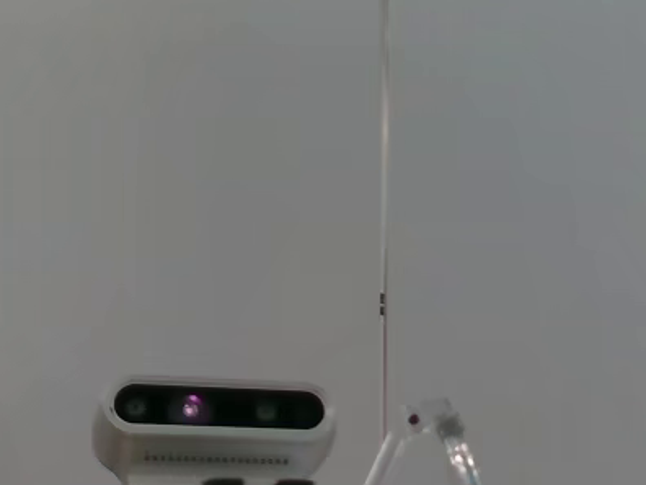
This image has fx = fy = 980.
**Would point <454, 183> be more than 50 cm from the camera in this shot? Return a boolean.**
true

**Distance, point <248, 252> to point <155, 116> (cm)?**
About 11.1 cm apart.

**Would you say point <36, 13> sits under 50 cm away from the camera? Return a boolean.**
false

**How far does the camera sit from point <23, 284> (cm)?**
66.9 cm or so.

